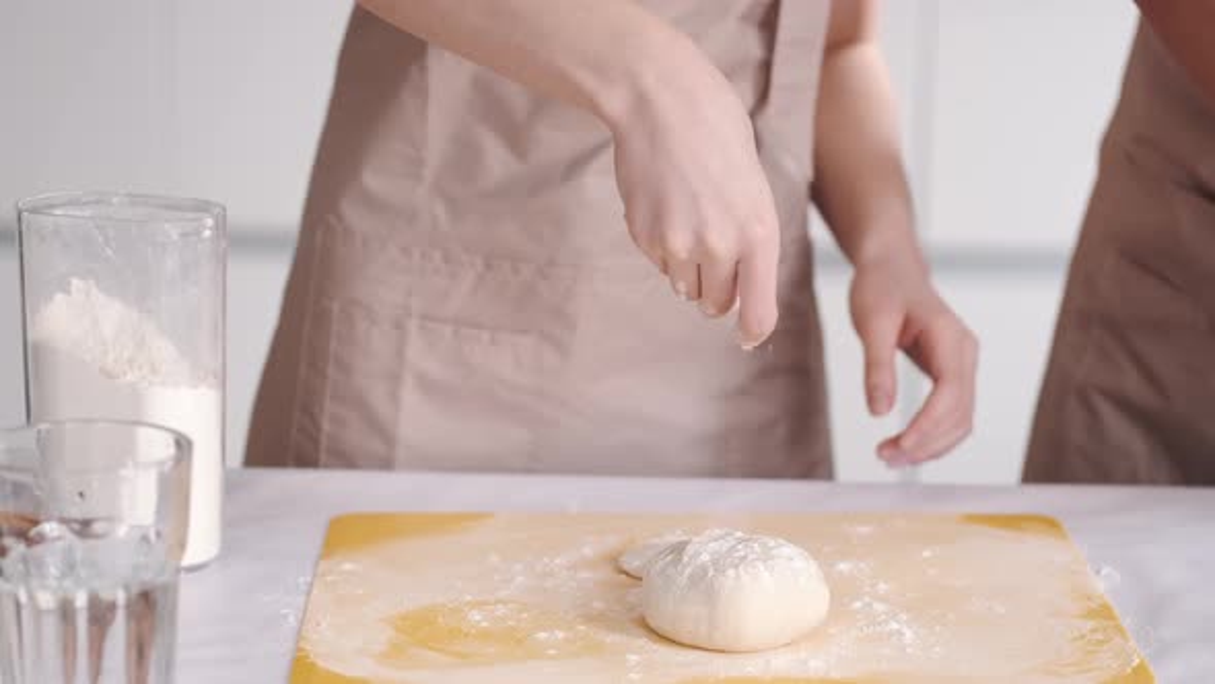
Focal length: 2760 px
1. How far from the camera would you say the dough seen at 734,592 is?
1.41 m
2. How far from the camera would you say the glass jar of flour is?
1.49 m
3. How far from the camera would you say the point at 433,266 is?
1.81 m
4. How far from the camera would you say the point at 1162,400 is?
1.93 m
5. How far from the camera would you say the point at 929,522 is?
1.62 m
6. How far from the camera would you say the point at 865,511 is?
1.65 m
